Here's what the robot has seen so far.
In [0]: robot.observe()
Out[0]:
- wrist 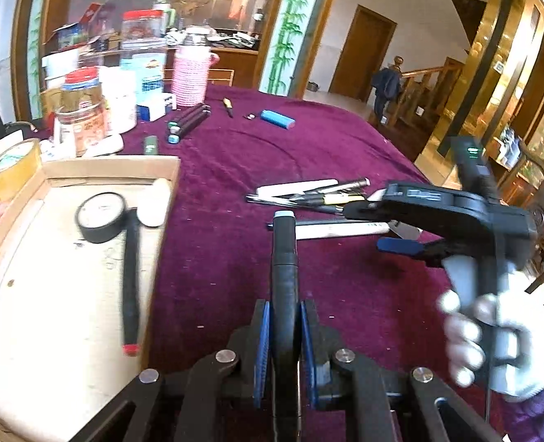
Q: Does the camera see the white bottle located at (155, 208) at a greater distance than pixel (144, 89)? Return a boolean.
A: false
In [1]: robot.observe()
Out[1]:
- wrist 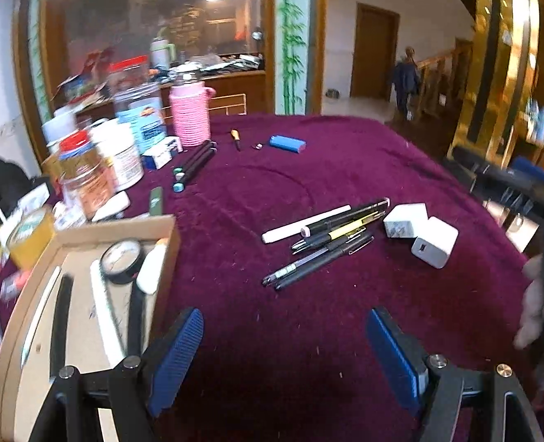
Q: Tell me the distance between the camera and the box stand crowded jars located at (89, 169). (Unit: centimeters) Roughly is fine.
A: about 30 cm
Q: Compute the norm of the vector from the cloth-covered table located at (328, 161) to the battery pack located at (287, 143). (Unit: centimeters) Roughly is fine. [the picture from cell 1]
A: about 9 cm
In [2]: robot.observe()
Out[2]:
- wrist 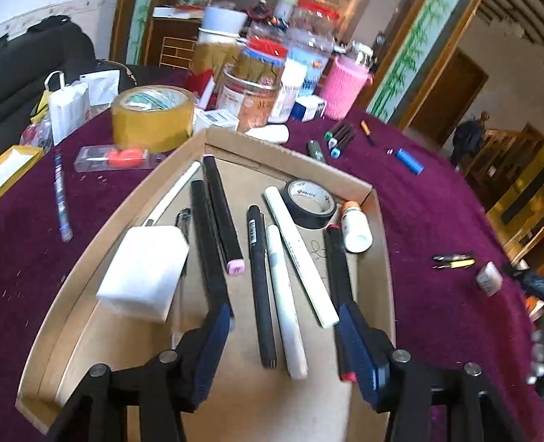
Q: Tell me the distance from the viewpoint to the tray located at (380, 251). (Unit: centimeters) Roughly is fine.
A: about 21 cm
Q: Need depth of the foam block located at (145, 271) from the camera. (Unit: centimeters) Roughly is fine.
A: about 14 cm
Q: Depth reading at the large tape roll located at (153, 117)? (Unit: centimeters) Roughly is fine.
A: about 24 cm
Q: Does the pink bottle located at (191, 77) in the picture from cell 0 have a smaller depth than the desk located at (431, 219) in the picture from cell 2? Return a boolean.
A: false
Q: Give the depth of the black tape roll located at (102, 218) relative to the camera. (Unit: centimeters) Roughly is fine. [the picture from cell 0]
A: about 21 cm
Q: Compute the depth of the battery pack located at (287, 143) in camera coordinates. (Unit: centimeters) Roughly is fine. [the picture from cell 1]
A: about 50 cm
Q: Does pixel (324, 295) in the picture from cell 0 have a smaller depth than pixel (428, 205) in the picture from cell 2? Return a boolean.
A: true
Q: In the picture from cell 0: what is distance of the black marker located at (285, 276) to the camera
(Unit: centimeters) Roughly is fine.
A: about 12 cm
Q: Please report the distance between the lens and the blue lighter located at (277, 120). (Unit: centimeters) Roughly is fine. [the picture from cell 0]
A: about 51 cm
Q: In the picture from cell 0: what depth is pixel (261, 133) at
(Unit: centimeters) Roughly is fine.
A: about 46 cm
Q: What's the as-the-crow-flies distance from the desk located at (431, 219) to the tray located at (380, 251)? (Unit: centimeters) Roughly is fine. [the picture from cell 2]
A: about 24 cm
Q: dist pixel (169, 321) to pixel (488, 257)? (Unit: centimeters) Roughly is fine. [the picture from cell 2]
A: about 56 cm
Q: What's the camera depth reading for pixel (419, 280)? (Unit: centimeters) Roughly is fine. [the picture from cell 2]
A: about 26 cm
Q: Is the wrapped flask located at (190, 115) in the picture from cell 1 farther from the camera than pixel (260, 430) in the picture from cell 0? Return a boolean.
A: true
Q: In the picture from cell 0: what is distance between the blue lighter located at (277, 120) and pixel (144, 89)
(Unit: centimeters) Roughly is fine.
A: about 29 cm
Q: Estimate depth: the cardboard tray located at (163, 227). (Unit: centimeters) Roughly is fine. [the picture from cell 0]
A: about 21 cm
